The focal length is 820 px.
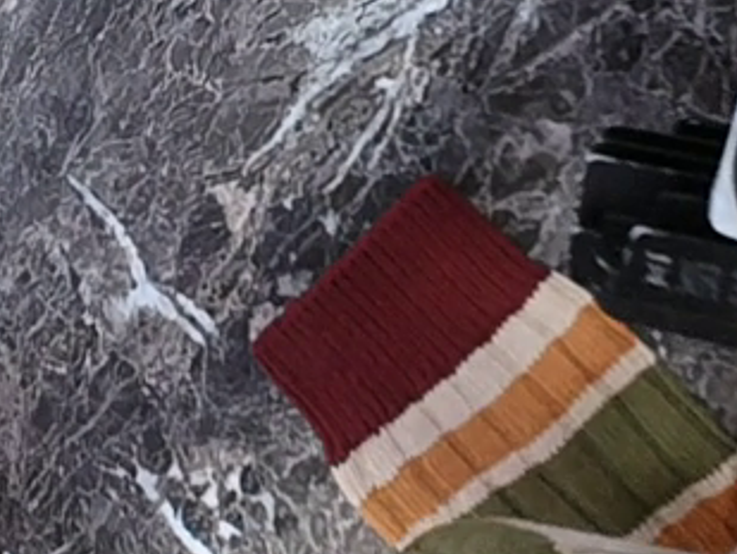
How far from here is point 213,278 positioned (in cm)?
23.3

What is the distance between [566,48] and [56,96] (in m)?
0.161

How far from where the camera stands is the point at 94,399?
250 millimetres

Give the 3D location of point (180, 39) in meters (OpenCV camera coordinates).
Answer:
(-0.057, -0.069, 0.233)

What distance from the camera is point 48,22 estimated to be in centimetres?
24.9

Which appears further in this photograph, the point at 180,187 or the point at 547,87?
the point at 180,187

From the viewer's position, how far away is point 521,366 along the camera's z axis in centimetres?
20.0

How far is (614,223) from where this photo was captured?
4.91 inches

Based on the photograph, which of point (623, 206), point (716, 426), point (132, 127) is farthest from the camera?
point (132, 127)

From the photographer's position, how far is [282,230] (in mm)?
225

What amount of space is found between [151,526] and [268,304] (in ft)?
0.277

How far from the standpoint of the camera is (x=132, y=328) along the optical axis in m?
0.243

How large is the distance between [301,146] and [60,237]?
0.291 ft

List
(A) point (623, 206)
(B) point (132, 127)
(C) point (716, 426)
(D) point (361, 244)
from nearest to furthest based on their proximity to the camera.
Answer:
(A) point (623, 206) < (C) point (716, 426) < (D) point (361, 244) < (B) point (132, 127)

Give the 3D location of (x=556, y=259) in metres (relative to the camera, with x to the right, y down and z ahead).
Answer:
(0.047, -0.004, 0.201)

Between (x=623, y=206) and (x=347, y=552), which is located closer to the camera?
(x=623, y=206)

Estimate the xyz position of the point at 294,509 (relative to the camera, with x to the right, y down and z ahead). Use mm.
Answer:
(-22, 67, 229)

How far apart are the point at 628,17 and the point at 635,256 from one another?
0.098 m

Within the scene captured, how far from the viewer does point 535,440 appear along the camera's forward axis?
198 mm

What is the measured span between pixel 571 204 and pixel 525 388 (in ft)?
0.154

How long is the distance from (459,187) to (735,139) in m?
0.105

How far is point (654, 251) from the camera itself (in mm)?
117
